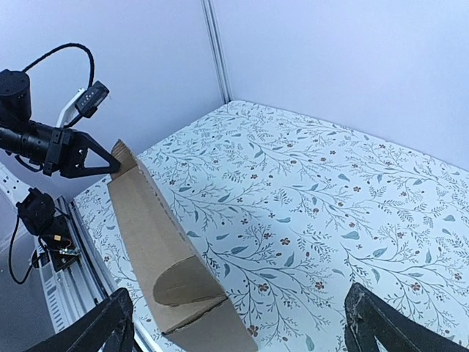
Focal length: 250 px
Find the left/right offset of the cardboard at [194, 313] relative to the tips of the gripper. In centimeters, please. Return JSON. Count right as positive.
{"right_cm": -3.2}
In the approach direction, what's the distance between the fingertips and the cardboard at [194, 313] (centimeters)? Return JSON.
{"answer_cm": 4.7}
